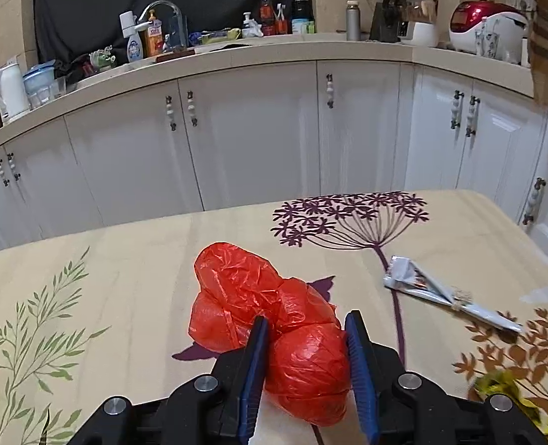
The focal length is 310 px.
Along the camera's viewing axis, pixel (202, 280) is 14 cm out.
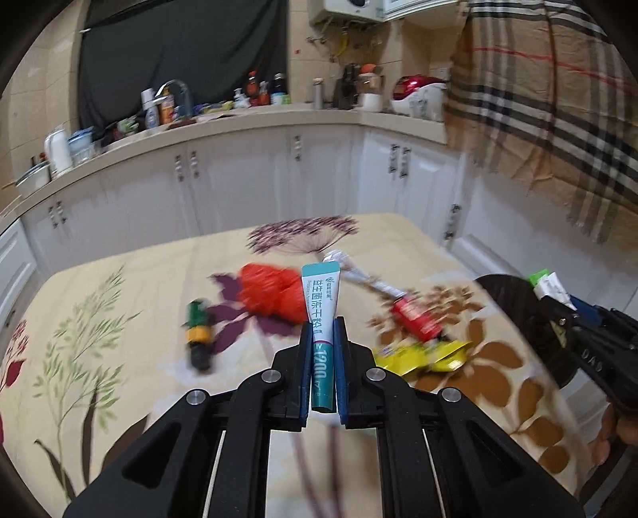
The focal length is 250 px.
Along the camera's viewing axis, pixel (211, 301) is 25 cm out.
